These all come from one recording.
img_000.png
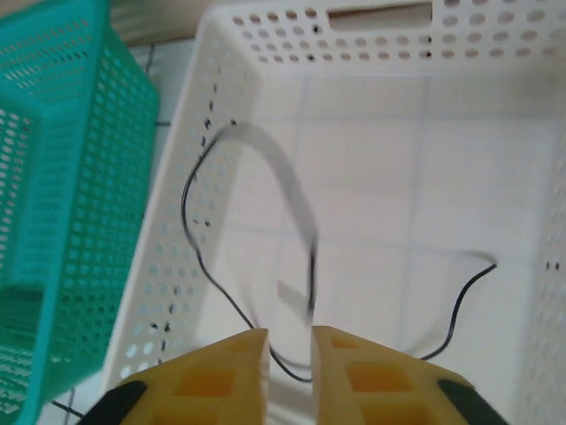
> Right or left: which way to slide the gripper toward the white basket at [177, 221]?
left
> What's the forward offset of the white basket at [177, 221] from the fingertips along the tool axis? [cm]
~16.7 cm
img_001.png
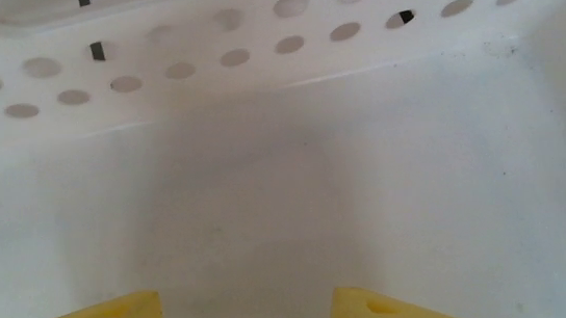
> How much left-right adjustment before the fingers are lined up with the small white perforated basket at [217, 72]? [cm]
left: 0.7 cm
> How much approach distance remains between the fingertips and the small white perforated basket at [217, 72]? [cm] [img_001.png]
~3.5 cm
